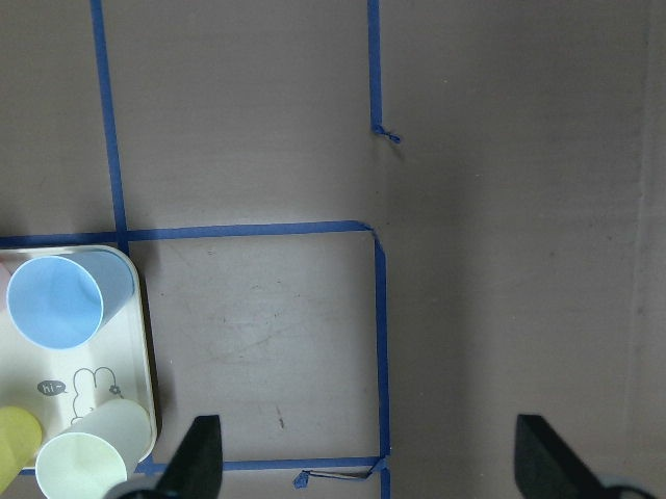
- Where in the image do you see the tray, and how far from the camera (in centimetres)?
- <94, 374>, 47.5 centimetres
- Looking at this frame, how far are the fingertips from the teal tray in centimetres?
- no teal tray in view
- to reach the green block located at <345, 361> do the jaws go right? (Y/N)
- no green block visible
